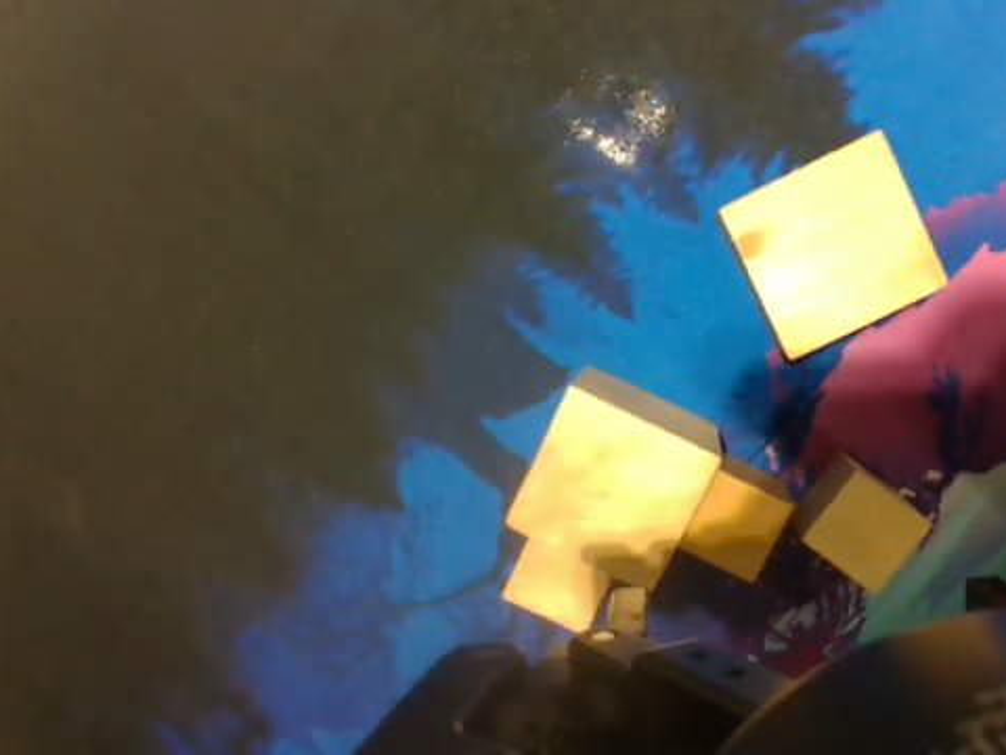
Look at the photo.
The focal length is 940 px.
Camera-to-large square cube at (835, 244) range? Use inches. ~10.7 inches
Looking at the picture, what's the actual width of the large square cube at (835, 244)? Use inches. ~2.0 inches
